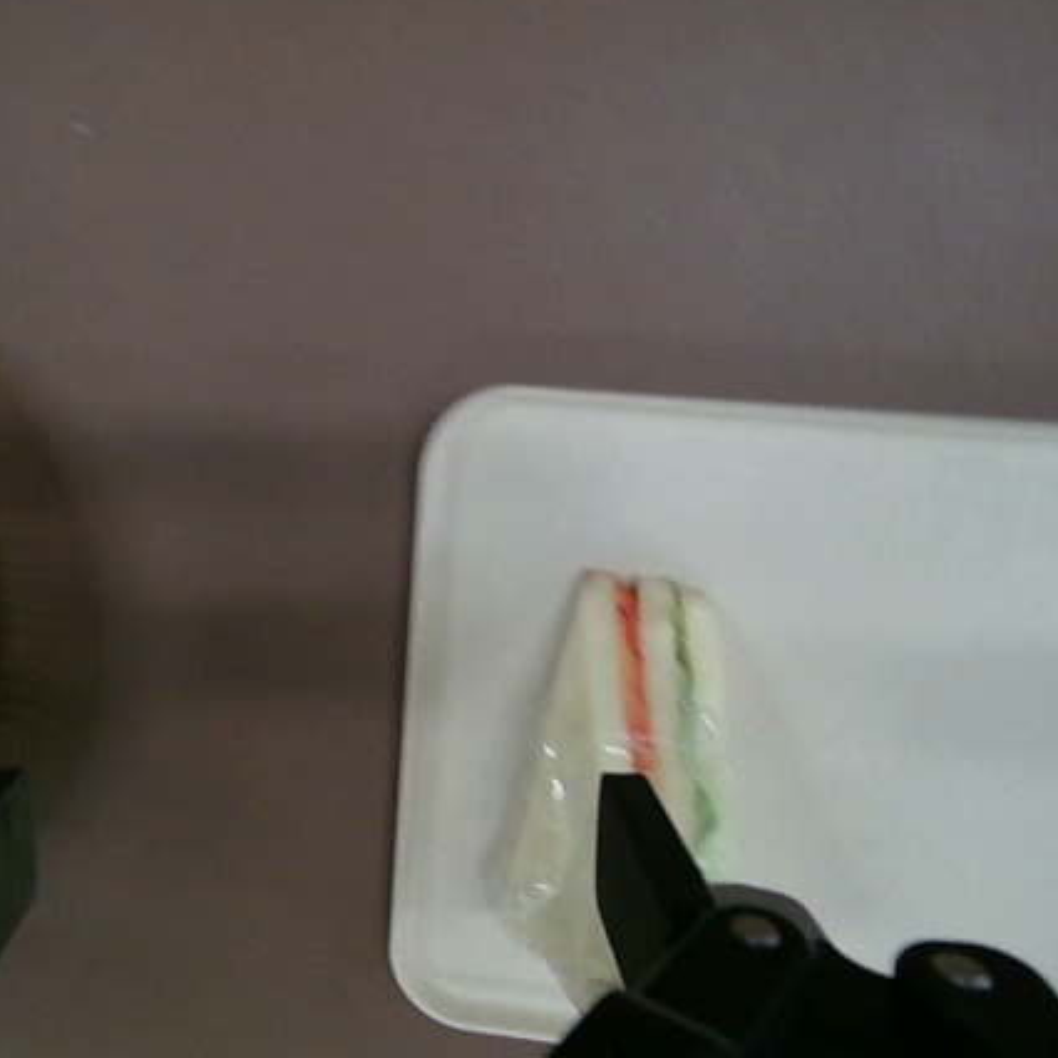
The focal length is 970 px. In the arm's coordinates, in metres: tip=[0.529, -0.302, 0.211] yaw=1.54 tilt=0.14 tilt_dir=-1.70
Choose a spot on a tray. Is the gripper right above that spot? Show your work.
Tray: at (942, 592)
Where the gripper would land: (436, 530)
Offset right in the picture ≈ 0.183 m
Offset up in the picture ≈ -0.021 m
Picture right, in the arm's axes = (cos(yaw), sin(yaw)) = (cos(1.54), sin(1.54)) = (0.031, 1.000)
Picture up, in the arm's axes = (-sin(yaw), cos(yaw)) = (-1.000, 0.031)
Move = offset right × picture right + offset up × picture up = 0.183 × (0.031, 1.000) + (-0.021) × (-1.000, 0.031) = (0.027, 0.182) m
Goal = tip + move = (0.529, -0.302) + (0.027, 0.182) = (0.556, -0.120) m
Distance to move = √(0.027² + 0.182²) = 0.184 m
Lined up (within 0.02 m)? 0.184 ≥ 0.02, so no
